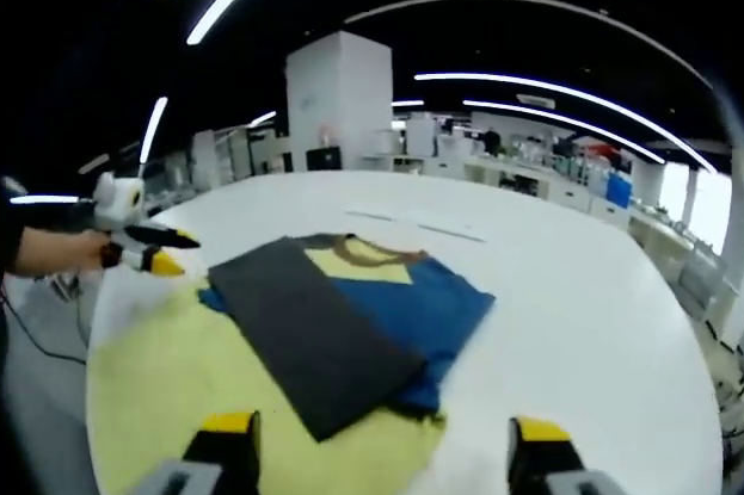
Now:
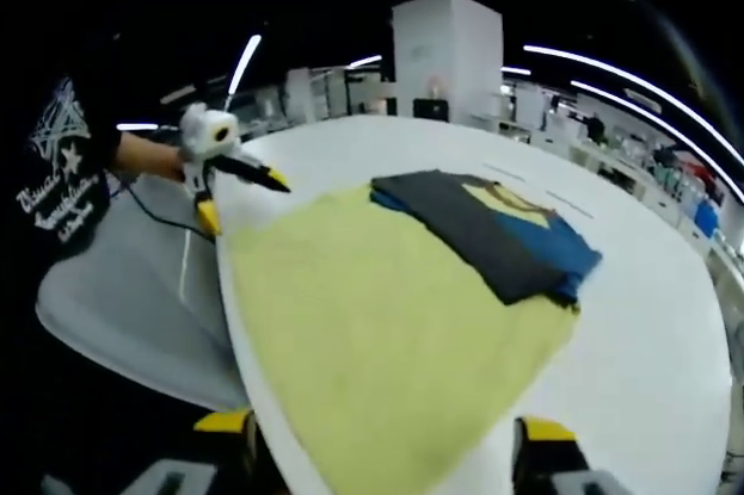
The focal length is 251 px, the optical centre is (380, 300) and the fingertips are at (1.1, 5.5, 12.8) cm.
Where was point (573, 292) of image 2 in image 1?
[433, 396]
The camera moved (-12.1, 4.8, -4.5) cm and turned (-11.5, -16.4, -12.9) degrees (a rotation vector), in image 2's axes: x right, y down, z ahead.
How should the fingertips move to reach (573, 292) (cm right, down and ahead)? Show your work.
In image 1: (433, 396)
Lens distortion: too large to triangulate
Depth ≈ 19.3 cm
Right of the camera ≈ 18.9 cm
Down from the camera ≈ -0.8 cm
From the fingertips = (right, down, depth) - fingertips = (18.9, -0.8, 19.3) - (1.1, 5.5, 12.8) = (17.8, -6.3, 6.5) cm
Between the fingers? no
